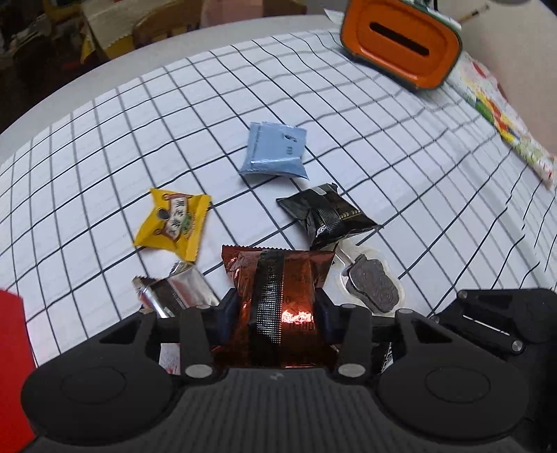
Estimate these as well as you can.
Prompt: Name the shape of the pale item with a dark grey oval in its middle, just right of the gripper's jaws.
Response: round

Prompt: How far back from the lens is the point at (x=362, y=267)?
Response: 20.4 centimeters

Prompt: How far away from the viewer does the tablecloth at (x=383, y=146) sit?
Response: 27.6 centimeters

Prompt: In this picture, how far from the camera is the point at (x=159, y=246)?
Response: 19.2 centimeters

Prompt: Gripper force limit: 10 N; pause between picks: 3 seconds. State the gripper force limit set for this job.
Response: 10 N

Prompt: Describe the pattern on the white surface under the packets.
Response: dark grid lines

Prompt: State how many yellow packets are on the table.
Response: one

